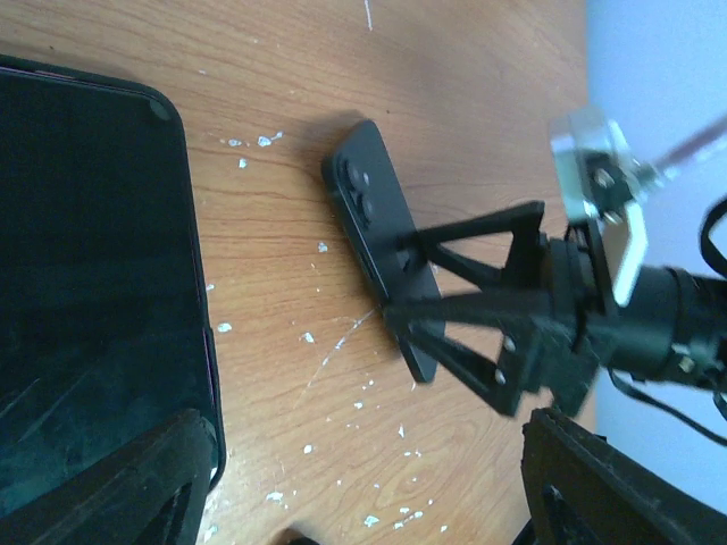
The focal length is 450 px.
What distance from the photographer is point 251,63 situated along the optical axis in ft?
0.641

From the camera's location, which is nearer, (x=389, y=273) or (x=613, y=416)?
(x=389, y=273)

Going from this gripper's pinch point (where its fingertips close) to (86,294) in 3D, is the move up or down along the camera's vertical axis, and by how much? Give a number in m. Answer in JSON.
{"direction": "up", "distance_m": 0.028}

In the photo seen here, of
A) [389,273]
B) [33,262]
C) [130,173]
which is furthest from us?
[389,273]

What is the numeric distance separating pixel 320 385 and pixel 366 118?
15.1cm

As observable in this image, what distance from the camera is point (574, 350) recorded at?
18.6 centimetres

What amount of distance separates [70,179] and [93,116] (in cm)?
2.2

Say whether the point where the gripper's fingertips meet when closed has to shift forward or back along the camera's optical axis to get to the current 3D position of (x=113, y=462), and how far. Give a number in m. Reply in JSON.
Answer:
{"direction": "back", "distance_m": 0.027}

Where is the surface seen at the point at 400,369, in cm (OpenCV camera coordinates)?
(2.6, 6.0, 28.0)

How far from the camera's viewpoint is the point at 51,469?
129 mm

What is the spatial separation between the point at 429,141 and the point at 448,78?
0.189ft

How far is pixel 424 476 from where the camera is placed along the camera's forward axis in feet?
0.988

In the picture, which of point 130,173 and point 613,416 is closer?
point 130,173

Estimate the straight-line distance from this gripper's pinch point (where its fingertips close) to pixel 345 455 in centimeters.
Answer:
16.1

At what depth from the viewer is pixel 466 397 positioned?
1.138ft

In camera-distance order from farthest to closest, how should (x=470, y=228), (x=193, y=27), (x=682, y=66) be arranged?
(x=682, y=66)
(x=470, y=228)
(x=193, y=27)

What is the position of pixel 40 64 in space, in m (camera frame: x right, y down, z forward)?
(-0.096, -0.063, 0.133)

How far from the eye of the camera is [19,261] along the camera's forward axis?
0.407 feet

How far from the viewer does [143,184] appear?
15.0 centimetres

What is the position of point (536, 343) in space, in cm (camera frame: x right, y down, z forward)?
(7.3, 2.9, 18.3)

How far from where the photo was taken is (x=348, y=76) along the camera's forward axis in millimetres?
244

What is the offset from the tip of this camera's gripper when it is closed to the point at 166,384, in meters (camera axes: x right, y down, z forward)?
(-0.069, 0.004, 0.060)

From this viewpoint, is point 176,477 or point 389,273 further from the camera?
point 389,273

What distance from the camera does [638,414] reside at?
644mm

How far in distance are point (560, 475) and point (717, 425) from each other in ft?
2.280

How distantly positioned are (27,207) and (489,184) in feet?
1.080

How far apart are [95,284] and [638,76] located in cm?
73.0
